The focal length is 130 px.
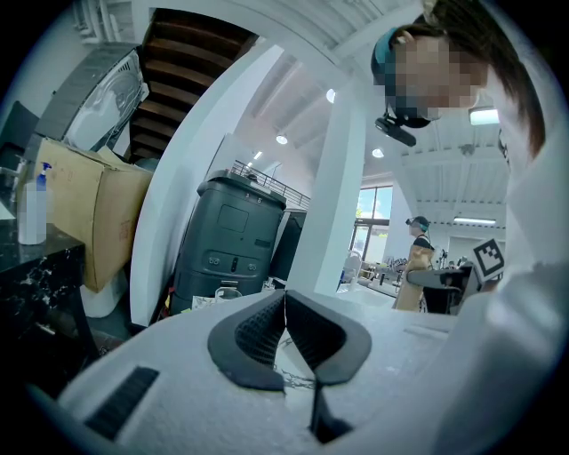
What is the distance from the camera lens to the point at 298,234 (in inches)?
43.50

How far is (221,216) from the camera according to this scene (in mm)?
683

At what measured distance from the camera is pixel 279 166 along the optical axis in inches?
227.41

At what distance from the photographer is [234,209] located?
2.341 feet

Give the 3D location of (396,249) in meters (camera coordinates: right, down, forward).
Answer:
(4.158, 0.941, 4.111)

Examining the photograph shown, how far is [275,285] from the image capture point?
1.06m

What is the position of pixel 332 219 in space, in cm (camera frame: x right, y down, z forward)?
(25.4, -2.2, 68.9)

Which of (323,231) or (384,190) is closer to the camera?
(323,231)

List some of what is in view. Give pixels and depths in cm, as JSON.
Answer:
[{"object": "grey bin", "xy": [229, 243], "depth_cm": 71.0}]

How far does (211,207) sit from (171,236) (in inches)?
17.38

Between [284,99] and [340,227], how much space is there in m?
5.76

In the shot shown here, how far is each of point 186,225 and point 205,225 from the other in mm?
992

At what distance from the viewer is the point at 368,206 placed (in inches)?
219.19

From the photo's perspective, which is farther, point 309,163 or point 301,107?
point 309,163

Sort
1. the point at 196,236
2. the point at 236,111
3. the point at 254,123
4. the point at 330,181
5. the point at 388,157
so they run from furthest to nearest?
the point at 254,123 > the point at 388,157 > the point at 236,111 > the point at 330,181 > the point at 196,236

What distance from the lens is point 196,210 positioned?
694 millimetres

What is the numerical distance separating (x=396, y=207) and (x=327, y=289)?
5.74m

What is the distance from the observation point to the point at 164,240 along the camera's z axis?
0.63 m
